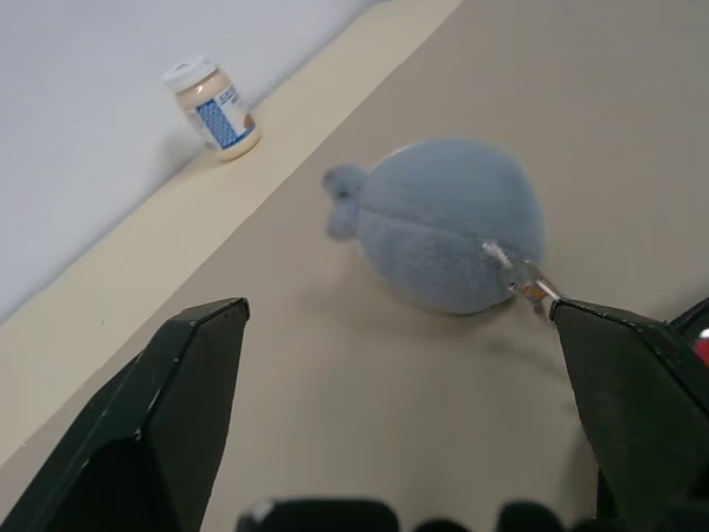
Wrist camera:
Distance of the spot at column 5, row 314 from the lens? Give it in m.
Somewhere near 0.459 m.
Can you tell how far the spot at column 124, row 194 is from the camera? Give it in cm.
About 50.9 cm.
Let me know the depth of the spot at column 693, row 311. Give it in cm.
Around 17.0 cm.
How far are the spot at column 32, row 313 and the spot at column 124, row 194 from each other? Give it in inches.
It comes to 5.9 in.
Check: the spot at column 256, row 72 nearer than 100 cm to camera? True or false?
true
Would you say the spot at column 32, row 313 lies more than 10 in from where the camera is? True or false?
true
